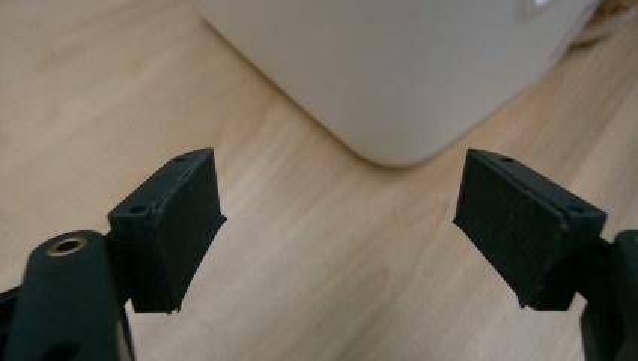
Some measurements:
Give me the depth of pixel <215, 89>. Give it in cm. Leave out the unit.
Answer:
23.1
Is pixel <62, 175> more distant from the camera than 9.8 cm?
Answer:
Yes
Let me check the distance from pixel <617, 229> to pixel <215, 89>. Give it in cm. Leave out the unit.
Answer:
24.8
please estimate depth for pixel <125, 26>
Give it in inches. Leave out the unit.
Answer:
11.1
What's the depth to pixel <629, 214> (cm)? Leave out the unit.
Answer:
16.5
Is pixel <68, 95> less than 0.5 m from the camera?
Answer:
Yes
